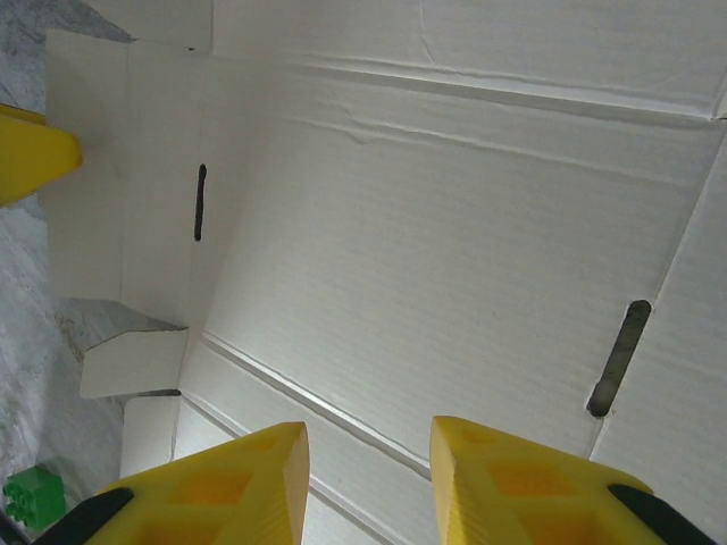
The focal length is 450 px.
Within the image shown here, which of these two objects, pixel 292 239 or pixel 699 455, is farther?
pixel 292 239

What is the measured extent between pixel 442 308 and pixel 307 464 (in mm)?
89

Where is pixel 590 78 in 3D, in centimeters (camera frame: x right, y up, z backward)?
(6.9, 5.9, -13.4)

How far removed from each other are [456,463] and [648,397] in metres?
0.096

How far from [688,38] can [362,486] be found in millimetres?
196

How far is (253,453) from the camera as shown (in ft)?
0.250

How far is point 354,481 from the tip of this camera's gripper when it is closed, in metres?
0.117

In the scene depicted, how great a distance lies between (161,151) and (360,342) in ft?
0.517

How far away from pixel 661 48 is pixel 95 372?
300 mm

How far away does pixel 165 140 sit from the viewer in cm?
24.2

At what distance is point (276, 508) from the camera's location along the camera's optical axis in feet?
0.217

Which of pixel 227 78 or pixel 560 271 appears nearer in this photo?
pixel 560 271

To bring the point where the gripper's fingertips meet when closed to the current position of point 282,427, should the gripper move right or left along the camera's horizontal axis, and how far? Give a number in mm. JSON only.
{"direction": "left", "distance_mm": 17}

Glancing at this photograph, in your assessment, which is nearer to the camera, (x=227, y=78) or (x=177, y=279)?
(x=227, y=78)

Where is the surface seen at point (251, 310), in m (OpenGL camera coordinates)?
(-0.056, -0.019, -0.219)

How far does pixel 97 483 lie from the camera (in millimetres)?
318

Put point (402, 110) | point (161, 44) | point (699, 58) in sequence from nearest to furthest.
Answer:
point (699, 58)
point (402, 110)
point (161, 44)

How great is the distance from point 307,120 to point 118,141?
0.427 ft

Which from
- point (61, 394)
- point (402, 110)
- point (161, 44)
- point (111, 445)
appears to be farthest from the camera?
point (61, 394)

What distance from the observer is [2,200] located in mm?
178

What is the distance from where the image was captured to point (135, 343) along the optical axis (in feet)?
0.826

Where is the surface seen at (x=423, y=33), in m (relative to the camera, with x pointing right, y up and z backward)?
(0.021, 0.087, -0.160)

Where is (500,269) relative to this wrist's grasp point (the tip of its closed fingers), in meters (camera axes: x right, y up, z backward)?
(0.046, 0.037, -0.061)

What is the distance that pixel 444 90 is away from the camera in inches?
6.24

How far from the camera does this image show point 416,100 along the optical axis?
0.164 metres

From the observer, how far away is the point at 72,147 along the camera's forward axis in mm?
203

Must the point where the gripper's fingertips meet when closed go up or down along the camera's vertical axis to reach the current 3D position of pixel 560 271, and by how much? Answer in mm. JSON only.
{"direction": "up", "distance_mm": 36}
